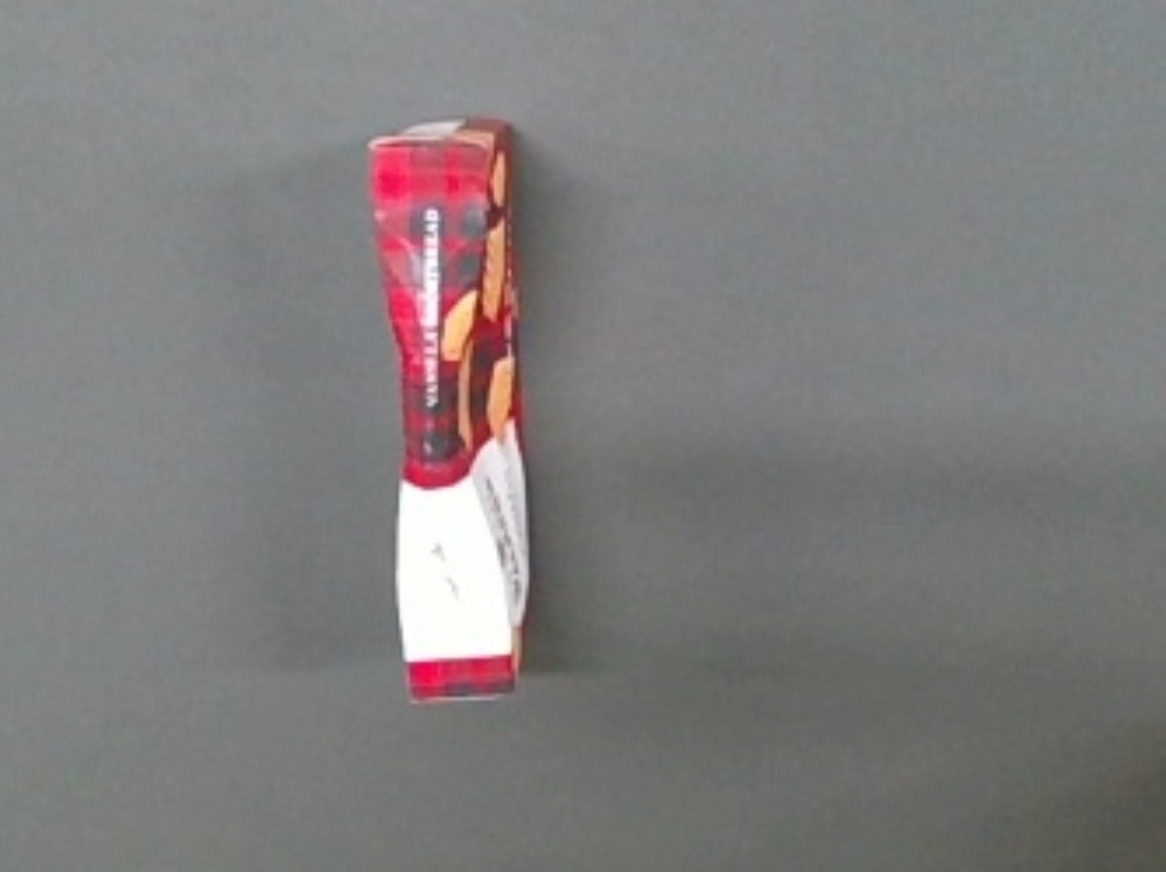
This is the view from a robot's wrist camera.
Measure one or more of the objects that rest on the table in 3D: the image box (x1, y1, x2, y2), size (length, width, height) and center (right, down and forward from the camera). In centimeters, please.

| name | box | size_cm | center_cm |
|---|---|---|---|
| red snack box | [371, 119, 529, 700] | [20.4, 4.5, 11.9] | [-4.7, -1.5, 53.3] |

